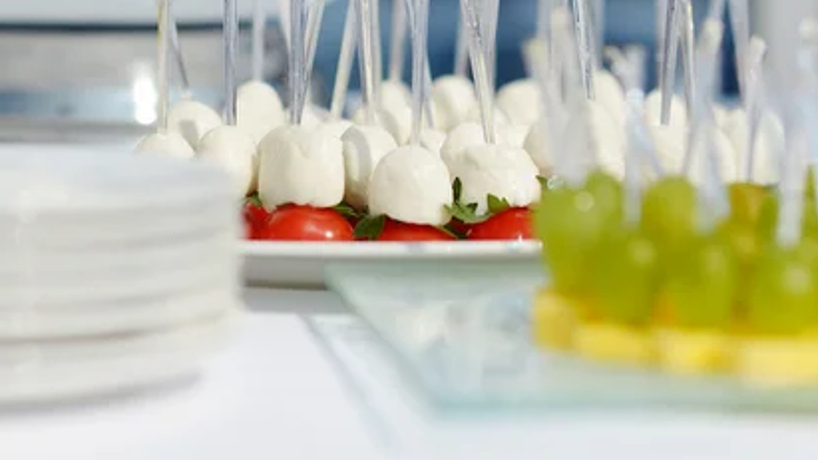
| the cherry tomato @ (305,226) estimated length | 3.0 cm |
| the cherry tomato @ (305,226) z-depth | 101.1 cm |
